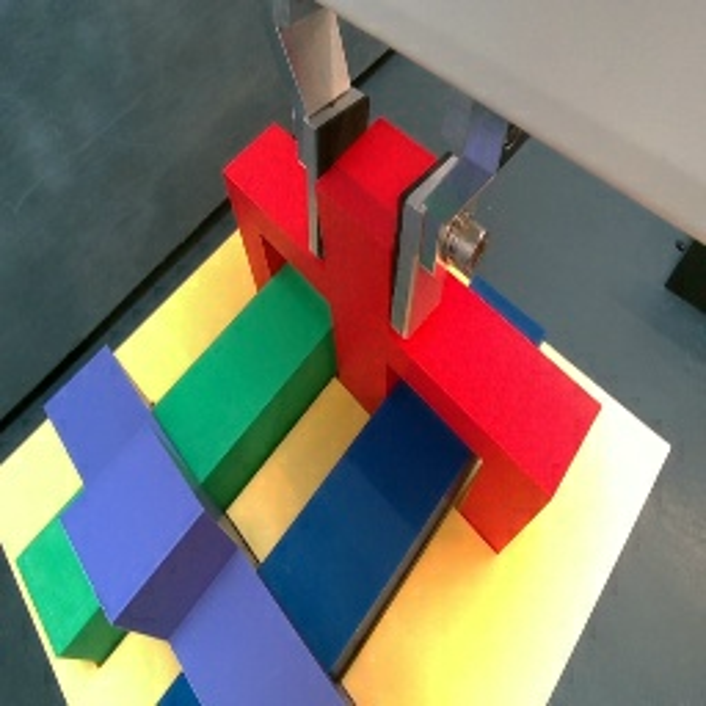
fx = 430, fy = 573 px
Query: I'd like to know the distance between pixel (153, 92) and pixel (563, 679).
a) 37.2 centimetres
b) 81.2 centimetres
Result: a
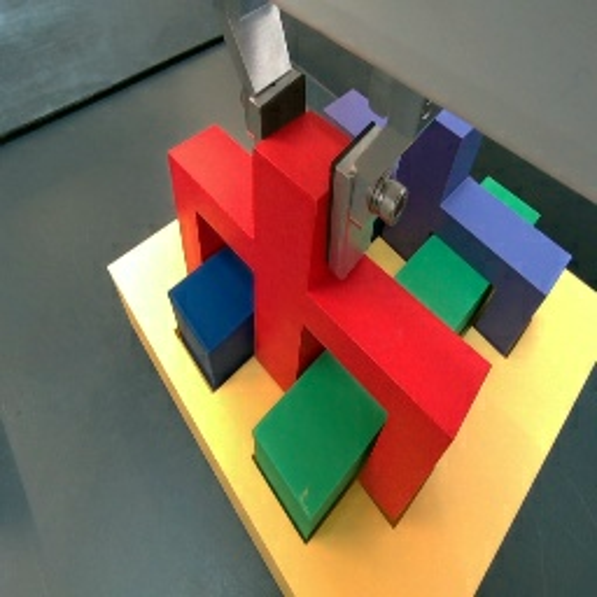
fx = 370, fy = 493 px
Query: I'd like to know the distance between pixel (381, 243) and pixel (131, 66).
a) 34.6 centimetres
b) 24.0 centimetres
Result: a
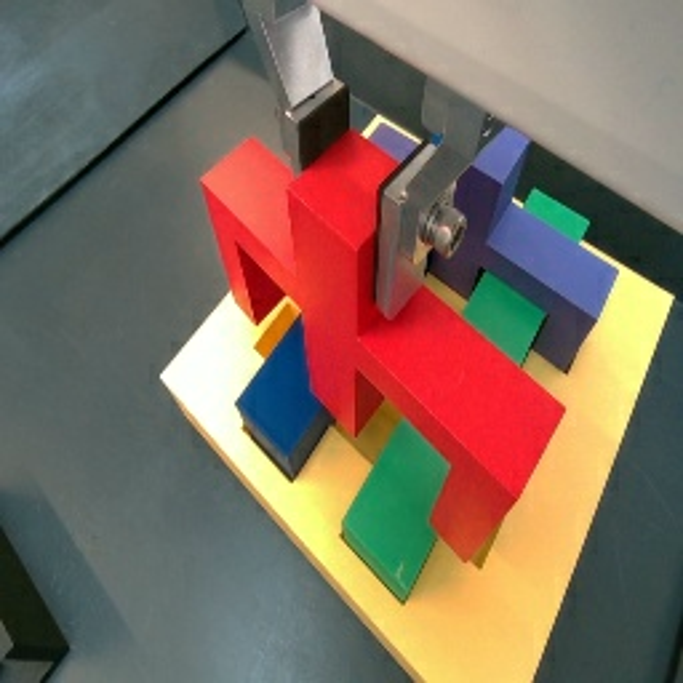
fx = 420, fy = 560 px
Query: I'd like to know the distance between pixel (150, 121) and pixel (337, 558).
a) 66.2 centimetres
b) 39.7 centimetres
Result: b
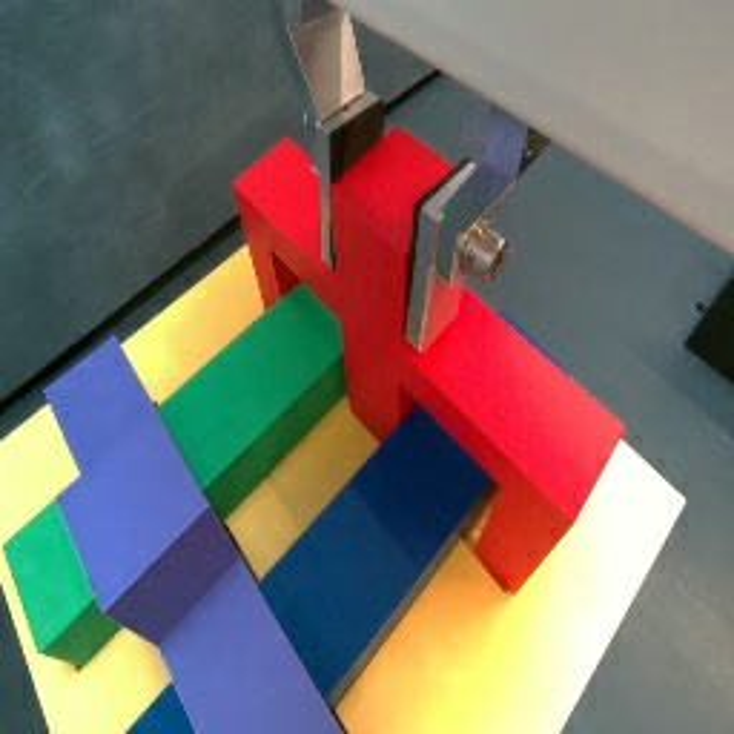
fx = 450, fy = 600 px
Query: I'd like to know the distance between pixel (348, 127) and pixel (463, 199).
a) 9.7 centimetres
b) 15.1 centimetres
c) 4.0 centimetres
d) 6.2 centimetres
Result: c
